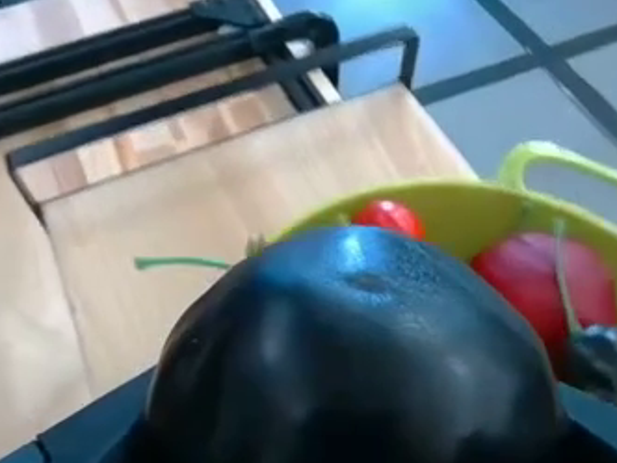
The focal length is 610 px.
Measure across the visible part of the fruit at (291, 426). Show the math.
True size ≈ 5.7 cm
Edge pixels: (142, 425), (567, 429)
Apparent size = √((567 − 142)² + (429 − 425)²) = 425 px
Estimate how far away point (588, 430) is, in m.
0.079
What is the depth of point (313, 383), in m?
0.071
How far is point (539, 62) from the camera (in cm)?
184.7
